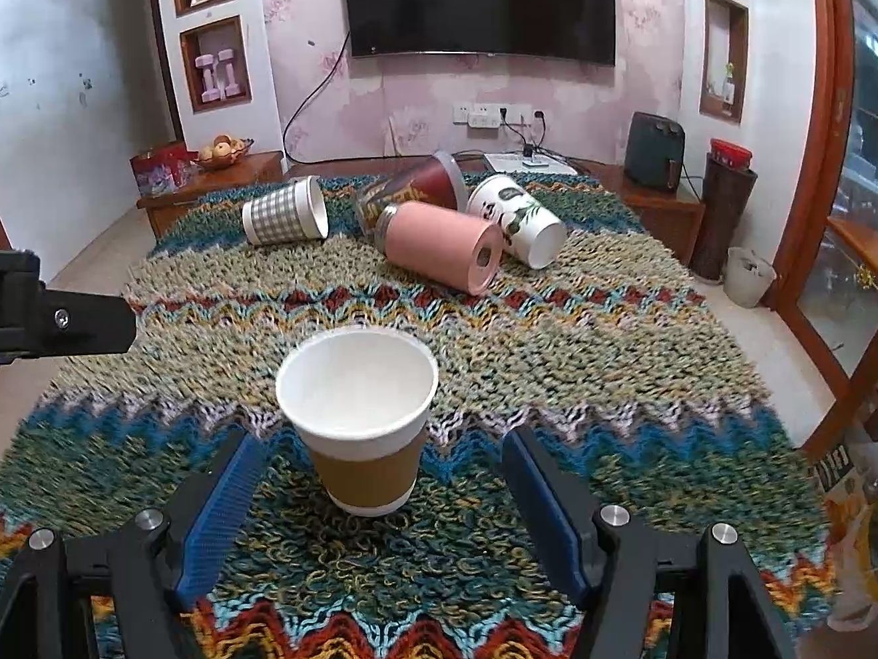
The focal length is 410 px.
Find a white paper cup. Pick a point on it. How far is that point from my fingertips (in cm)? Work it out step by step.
Where the fingertips would meet: at (386, 438), depth ≈ 12.9 cm
White paper cup: at (356, 391), depth ≈ 17.8 cm
Forward = object depth − fingertip depth = 17.8 − 12.9 = 4.9 cm
Right of the fingertips ≈ -1.3 cm
Down from the fingertips ≈ -0.8 cm
Straight-line distance = √(forward² + right² + down²) = √(4.9² + (-1.3)² + (-0.8)²) = 5.1 cm
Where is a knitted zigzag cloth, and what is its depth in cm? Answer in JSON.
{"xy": [427, 611], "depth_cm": 16.4}
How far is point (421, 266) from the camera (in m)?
0.35
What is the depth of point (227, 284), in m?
0.40
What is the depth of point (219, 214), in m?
0.55
